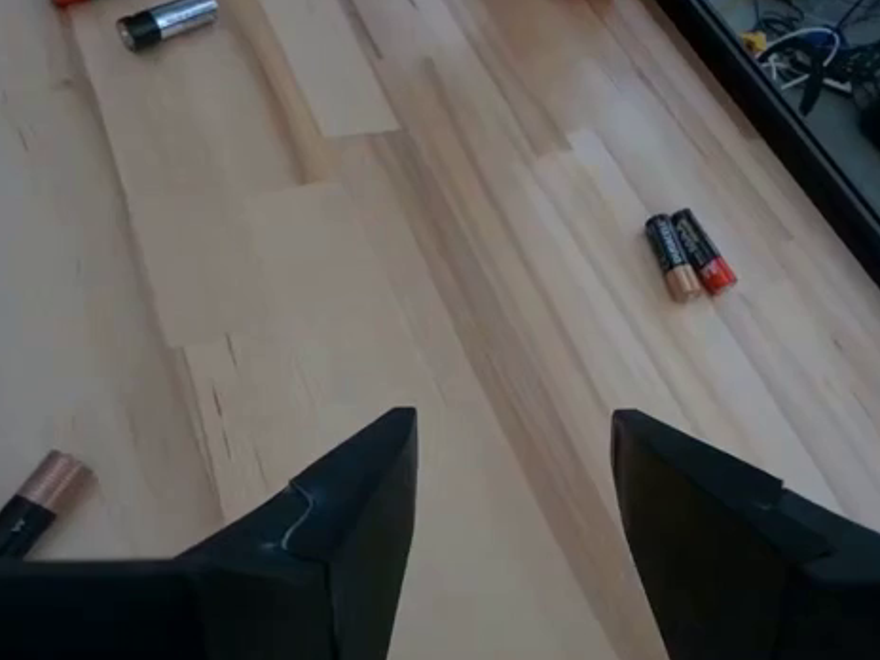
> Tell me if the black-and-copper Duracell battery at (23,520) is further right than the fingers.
no
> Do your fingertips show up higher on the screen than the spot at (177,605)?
yes
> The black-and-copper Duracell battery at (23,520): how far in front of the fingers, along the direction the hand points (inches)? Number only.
2.0
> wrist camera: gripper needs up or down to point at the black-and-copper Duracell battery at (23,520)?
down
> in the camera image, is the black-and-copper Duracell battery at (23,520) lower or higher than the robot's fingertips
lower
